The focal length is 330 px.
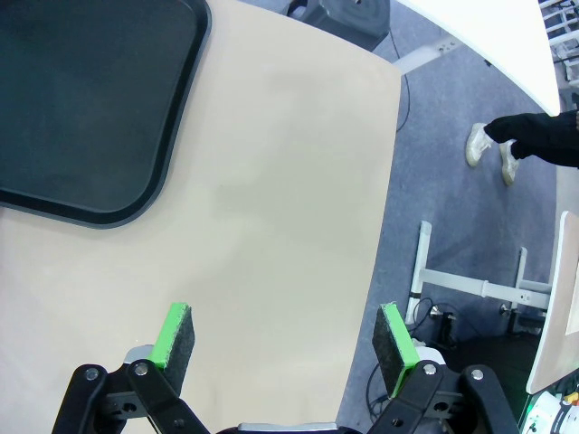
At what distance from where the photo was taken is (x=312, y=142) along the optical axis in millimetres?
341

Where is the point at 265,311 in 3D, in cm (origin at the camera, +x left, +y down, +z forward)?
(2.5, 9.1, 32.7)

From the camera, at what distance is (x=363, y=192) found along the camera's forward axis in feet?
1.194

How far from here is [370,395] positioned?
1.352m

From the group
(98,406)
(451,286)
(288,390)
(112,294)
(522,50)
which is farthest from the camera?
(451,286)

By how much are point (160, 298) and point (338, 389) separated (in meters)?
0.236

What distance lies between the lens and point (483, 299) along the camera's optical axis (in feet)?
5.290

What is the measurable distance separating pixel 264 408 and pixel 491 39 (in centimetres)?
70.3

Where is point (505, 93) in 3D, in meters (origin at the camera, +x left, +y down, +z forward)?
(-1.365, -0.825, 1.644)

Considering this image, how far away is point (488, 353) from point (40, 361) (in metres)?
1.703

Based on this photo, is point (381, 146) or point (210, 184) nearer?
point (210, 184)

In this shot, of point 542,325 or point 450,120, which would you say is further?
point 542,325

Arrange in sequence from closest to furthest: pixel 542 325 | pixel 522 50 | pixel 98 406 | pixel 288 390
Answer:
pixel 98 406, pixel 288 390, pixel 522 50, pixel 542 325

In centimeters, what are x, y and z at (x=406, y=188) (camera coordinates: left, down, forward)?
(-51.0, -15.3, 136.8)

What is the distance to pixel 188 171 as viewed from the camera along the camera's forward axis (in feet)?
0.978

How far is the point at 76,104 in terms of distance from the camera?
254 millimetres

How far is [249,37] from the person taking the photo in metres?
0.314

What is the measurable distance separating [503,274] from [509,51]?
1.566 m

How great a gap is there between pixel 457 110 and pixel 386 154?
1422 millimetres

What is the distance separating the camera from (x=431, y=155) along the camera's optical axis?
1.413 m

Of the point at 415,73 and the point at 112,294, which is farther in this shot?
the point at 415,73

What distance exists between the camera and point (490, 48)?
460 millimetres

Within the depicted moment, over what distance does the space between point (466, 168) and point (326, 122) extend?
57.10 inches
